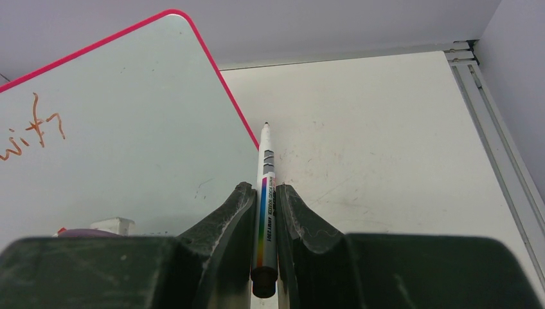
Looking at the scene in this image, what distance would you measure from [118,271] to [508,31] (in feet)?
2.310

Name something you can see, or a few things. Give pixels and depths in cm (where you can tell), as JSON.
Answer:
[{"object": "board", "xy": [128, 122]}, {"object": "white marker", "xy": [265, 183], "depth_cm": 14.4}]

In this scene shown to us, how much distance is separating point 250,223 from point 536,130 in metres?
0.563

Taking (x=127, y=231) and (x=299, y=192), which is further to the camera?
(x=299, y=192)

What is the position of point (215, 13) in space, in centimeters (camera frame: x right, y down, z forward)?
(-11.6, -29.8, 58.7)

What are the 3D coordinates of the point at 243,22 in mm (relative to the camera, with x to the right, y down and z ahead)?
(-57, -286, 603)

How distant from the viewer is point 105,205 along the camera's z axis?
32.3 cm

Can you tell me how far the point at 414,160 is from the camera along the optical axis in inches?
18.26

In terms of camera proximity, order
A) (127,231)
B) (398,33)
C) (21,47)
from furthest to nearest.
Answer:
(21,47) → (398,33) → (127,231)

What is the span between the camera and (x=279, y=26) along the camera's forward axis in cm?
60.8

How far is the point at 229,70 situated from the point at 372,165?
1.285 ft

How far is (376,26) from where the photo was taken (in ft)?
1.958

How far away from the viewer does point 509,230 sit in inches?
15.19

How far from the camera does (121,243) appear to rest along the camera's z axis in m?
0.032

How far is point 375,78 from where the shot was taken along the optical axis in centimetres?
57.2

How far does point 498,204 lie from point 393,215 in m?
0.152

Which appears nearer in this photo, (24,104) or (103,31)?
(24,104)

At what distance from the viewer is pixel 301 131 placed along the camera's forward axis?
1.740 ft
